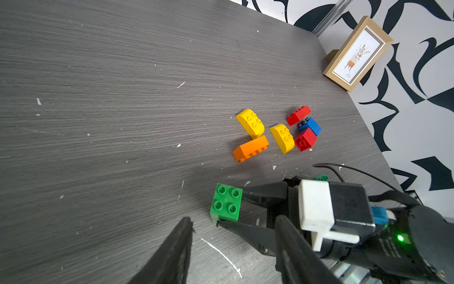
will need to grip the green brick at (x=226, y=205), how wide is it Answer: 0.031 m or so.
